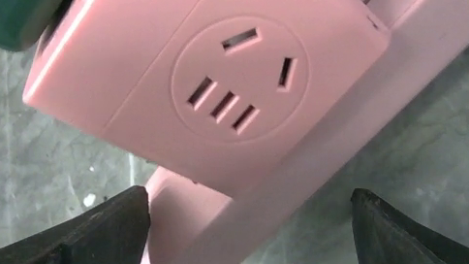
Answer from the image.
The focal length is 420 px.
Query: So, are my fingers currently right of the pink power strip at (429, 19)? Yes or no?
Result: No
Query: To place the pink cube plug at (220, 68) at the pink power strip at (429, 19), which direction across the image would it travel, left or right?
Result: Right
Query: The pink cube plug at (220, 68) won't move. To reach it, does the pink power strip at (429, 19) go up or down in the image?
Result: Down
